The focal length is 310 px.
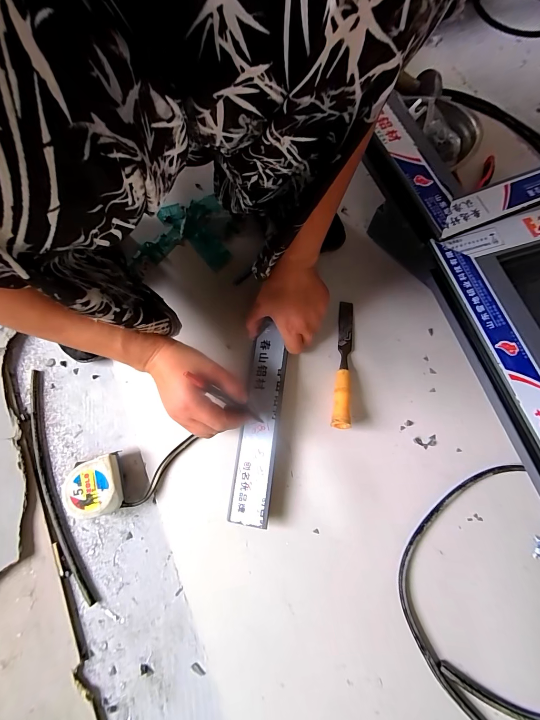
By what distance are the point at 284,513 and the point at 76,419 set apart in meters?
0.314

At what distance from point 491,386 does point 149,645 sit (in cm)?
50.6

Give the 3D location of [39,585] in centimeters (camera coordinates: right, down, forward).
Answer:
(-27.6, 27.0, 36.7)

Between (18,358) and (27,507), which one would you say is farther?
(18,358)

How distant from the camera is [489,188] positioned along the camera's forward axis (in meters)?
0.376

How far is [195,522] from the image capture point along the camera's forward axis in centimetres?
39.3

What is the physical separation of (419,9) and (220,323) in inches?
14.53

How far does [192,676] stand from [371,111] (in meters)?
0.550

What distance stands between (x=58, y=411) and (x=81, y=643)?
0.280 meters

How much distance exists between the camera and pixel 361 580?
14.79 inches

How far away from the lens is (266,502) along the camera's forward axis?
378mm

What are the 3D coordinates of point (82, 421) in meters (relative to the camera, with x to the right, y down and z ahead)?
(-0.263, 0.087, 0.431)

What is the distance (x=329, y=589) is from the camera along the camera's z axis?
37.5 cm

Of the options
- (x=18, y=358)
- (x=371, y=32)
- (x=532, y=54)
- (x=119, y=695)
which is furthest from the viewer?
(x=532, y=54)

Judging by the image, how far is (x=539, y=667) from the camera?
350 millimetres

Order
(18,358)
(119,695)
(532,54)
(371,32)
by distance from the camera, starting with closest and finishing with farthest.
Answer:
1. (371,32)
2. (119,695)
3. (18,358)
4. (532,54)

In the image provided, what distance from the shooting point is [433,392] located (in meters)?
0.447

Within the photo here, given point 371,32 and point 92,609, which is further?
point 92,609

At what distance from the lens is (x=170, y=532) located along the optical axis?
39.1 cm

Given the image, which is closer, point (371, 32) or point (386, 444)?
point (371, 32)

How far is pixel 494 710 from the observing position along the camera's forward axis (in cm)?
33.9

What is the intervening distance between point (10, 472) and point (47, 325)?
0.235m

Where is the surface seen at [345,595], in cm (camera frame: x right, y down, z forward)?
(9.2, 28.6, 37.2)
